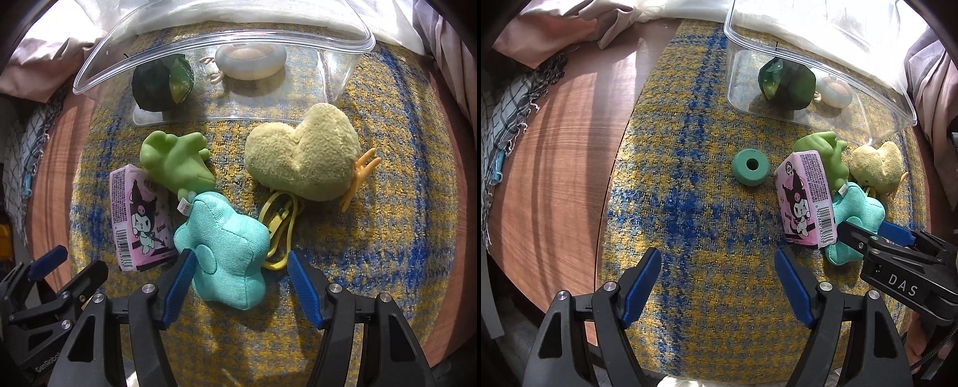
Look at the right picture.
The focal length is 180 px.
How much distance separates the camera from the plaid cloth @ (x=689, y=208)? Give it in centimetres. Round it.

16 cm

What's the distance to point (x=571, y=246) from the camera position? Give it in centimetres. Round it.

16 cm

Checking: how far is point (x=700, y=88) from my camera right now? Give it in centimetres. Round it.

18 cm

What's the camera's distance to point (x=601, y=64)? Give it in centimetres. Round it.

19 cm

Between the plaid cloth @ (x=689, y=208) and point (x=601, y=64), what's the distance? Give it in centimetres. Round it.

29 cm

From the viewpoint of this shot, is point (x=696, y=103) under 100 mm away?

no

